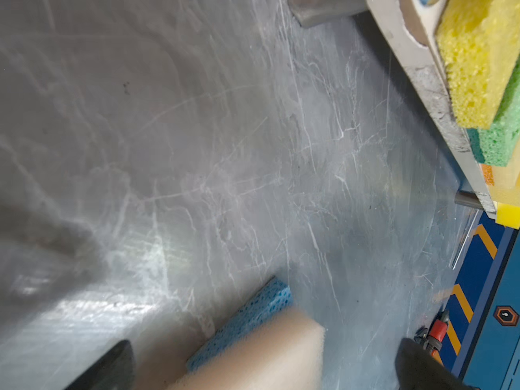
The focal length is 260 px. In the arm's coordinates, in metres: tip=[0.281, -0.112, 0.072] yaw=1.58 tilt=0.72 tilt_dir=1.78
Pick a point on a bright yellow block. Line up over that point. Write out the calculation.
Bright yellow block: at (505, 176)
Where the gripper would land: (185, 277)
Error right in the image ≈ 0.260 m
Error up in the image ≈ 0.025 m
Image right, in the arm's axes = (cos(yaw), sin(yaw)) = (cos(1.58), sin(1.58)) = (-0.009, 1.000)
Image up, in the arm's axes = (-sin(yaw), cos(yaw)) = (-1.000, -0.009)
Move = error right × image right + error up × image up = 0.260 × (-0.009, 1.000) + 0.025 × (-1.000, -0.009) = (-0.027, 0.260) m
New position = tip + move = (0.281, -0.112) + (-0.027, 0.260) = (0.254, 0.148) m
Length of the move = √((-0.027)² + 0.260²) = 0.261 m
Lined up already (within 0.02 m)? 0.261 ≥ 0.02, so no
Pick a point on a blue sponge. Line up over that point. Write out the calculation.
Blue sponge: at (271, 299)
Where the gripper would land: (185, 277)
Error right in the image ≈ 0.051 m
Error up in the image ≈ -0.032 m
Image right, in the arm's axes = (cos(yaw), sin(yaw)) = (cos(1.58), sin(1.58)) = (-0.009, 1.000)
Image up, in the arm's axes = (-sin(yaw), cos(yaw)) = (-1.000, -0.009)
Move = error right × image right + error up × image up = 0.051 × (-0.009, 1.000) + (-0.032) × (-1.000, -0.009) = (0.032, 0.051) m
New position = tip + move = (0.281, -0.112) + (0.032, 0.051) = (0.313, -0.061) m
Length of the move = √(0.032² + 0.051²) = 0.060 m
Lined up already (within 0.02 m)? 0.060 ≥ 0.02, so no
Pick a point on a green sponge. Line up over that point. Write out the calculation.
Green sponge: at (492, 142)
Where the gripper would land: (185, 277)
Error right in the image ≈ 0.185 m
Error up in the image ≈ 0.057 m
Image right, in the arm's axes = (cos(yaw), sin(yaw)) = (cos(1.58), sin(1.58)) = (-0.009, 1.000)
Image up, in the arm's axes = (-sin(yaw), cos(yaw)) = (-1.000, -0.009)
Move = error right × image right + error up × image up = 0.185 × (-0.009, 1.000) + 0.057 × (-1.000, -0.009) = (-0.059, 0.184) m
New position = tip + move = (0.281, -0.112) + (-0.059, 0.184) = (0.222, 0.072) m
Length of the move = √((-0.059)² + 0.184²) = 0.193 m
Lined up already (within 0.02 m)? 0.193 ≥ 0.02, so no
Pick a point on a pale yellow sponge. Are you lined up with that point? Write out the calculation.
Pale yellow sponge: at (492, 5)
Where the gripper would land: (185, 277)
Error right in the image ≈ 0.094 m
Error up in the image ≈ 0.112 m
Image right, in the arm's axes = (cos(yaw), sin(yaw)) = (cos(1.58), sin(1.58)) = (-0.009, 1.000)
Image up, in the arm's axes = (-sin(yaw), cos(yaw)) = (-1.000, -0.009)
Move = error right × image right + error up × image up = 0.094 × (-0.009, 1.000) + 0.112 × (-1.000, -0.009) = (-0.113, 0.093) m
New position = tip + move = (0.281, -0.112) + (-0.113, 0.093) = (0.168, -0.019) m
Length of the move = √((-0.113)² + 0.093²) = 0.146 m
Lined up (within 0.02 m)? 0.146 ≥ 0.02, so no
